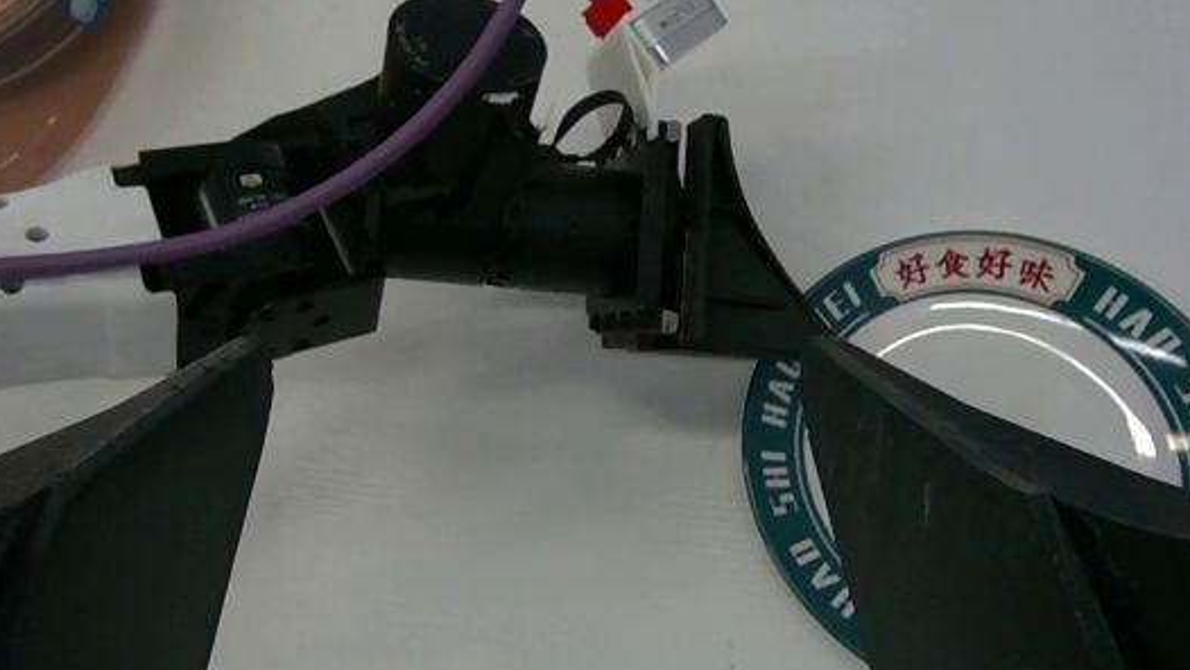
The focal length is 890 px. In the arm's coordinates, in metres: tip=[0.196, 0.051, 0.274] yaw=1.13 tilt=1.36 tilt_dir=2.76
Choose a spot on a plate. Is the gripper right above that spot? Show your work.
Plate: pixel (1032, 329)
Going straight down, the gripper lands at: (723, 579)
Gap right in the image ≈ 0.149 m
Gap up in the image ≈ 0.096 m
Image right, in the arm's axes = (cos(yaw), sin(yaw)) = (cos(1.13), sin(1.13)) = (0.427, 0.904)
Image up, in the arm's axes = (-sin(yaw), cos(yaw)) = (-0.904, 0.427)
Move = gap right × image right + gap up × image up = 0.149 × (0.427, 0.904) + 0.096 × (-0.904, 0.427) = (-0.023, 0.176) m
Target = tip + move = (0.196, 0.051) + (-0.023, 0.176) = (0.173, 0.227) m
Distance to move = √((-0.023)² + 0.176²) = 0.177 m
Lined up (within 0.02 m)? 0.177 ≥ 0.02, so no
